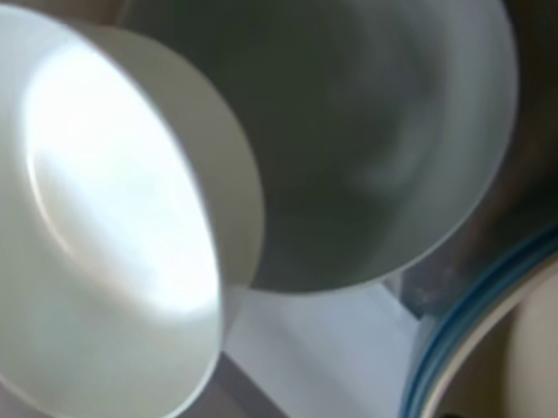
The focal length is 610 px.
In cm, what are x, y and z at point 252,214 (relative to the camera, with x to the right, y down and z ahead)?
(-0.8, 0.2, 16.1)

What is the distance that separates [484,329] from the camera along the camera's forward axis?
0.518ft

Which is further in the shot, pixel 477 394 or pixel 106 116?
pixel 477 394

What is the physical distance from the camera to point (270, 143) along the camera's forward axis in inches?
9.13

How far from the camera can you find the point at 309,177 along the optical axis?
0.768 feet

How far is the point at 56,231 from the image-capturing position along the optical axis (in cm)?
20.0

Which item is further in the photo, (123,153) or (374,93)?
(374,93)

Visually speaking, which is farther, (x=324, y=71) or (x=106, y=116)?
(x=324, y=71)

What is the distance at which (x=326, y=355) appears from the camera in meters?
0.262

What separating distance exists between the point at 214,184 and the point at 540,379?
16.2cm

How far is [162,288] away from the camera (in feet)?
0.635

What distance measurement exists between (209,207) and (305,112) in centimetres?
10.9

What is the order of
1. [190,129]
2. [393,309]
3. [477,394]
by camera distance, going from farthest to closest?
1. [393,309]
2. [477,394]
3. [190,129]

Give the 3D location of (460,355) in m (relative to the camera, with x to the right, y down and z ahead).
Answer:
(0.045, 0.037, 0.160)

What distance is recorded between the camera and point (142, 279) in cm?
19.6

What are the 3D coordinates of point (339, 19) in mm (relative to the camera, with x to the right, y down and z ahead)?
(20, -67, 222)

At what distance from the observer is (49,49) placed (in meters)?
0.168

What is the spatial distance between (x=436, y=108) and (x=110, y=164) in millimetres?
110

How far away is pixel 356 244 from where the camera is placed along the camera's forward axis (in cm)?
21.7

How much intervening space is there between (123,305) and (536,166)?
0.161 meters

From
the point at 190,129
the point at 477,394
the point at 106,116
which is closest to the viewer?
the point at 190,129

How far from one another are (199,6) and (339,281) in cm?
10.5
